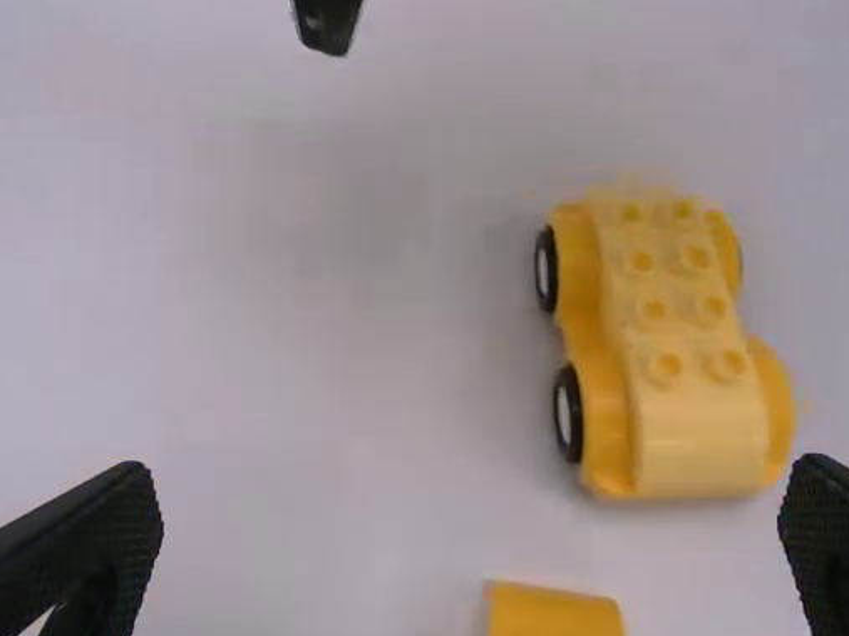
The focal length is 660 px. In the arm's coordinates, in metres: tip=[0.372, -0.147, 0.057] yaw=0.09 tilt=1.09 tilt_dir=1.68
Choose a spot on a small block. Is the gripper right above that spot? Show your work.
Small block: at (553, 623)
Going straight down, the gripper lands at: (486, 593)
Offset right in the image: about 0.015 m
Offset up in the image: about -0.007 m
Image right, in the arm's axes = (cos(yaw), sin(yaw)) = (cos(0.09), sin(0.09)) = (0.996, 0.090)
Image up, in the arm's axes = (-sin(yaw), cos(yaw)) = (-0.090, 0.996)
Move = offset right * image right + offset up * image up = 0.015 * (0.996, 0.090) + (-0.007) * (-0.090, 0.996) = (0.016, -0.006) m
New position = tip + move = (0.372, -0.147) + (0.016, -0.006) = (0.388, -0.153) m
Length of the move = sqrt(0.016^2 + (-0.006)^2) = 0.017 m
Lined up (within 0.02 m)? 0.017 < 0.02, so yes
